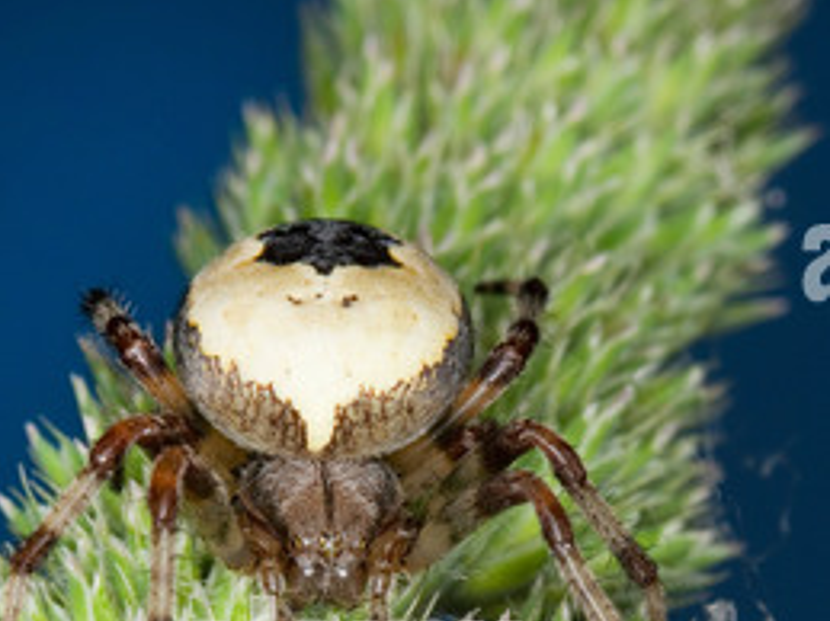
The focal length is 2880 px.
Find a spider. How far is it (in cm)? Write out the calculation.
Pixel: (338, 449)
Edge pixels: (88, 315), (652, 564)
Span in the image = √((652 - 88)² + (564 - 315)²) = 617 px
Real span ≈ 1.9 cm
Depth = focal length × real span / span in the image = 2880 × 1.9 / 617 = 8.9 cm
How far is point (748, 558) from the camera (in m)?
0.092
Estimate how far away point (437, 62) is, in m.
0.105
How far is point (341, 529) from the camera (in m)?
0.089
